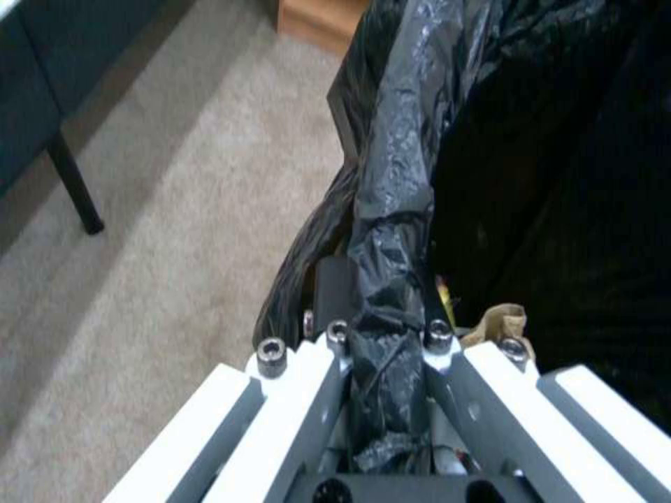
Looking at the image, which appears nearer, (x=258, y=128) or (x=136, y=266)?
(x=136, y=266)

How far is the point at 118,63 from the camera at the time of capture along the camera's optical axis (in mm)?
753

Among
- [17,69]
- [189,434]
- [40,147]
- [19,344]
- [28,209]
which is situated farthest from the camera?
[28,209]

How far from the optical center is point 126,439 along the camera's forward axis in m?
0.465

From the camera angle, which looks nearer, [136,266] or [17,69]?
[17,69]

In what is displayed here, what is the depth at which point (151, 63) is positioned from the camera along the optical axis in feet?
2.549

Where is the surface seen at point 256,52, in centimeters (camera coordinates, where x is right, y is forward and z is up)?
(-20.1, 88.4, 38.3)

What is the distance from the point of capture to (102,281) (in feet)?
1.791

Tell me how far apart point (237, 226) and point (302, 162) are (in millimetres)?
195

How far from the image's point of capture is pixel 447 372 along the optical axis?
3.42 inches

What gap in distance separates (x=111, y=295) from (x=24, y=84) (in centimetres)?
25.8

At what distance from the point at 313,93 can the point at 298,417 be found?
2.831 ft

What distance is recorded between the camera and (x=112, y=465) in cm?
45.0

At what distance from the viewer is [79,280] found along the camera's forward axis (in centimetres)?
53.8

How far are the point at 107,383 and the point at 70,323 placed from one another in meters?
0.094

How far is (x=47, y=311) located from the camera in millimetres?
508

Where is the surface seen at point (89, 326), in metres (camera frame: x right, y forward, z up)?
(-0.369, 0.514, -0.088)

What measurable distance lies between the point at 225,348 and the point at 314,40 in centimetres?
69.4

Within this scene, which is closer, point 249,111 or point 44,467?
point 44,467

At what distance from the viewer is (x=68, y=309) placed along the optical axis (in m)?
0.517

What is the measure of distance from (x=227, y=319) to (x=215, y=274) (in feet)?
0.223

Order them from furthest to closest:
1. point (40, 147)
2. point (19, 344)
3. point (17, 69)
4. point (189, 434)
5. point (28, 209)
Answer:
point (28, 209), point (19, 344), point (40, 147), point (17, 69), point (189, 434)

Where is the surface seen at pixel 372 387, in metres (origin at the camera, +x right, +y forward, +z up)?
(0.009, 0.081, -0.025)
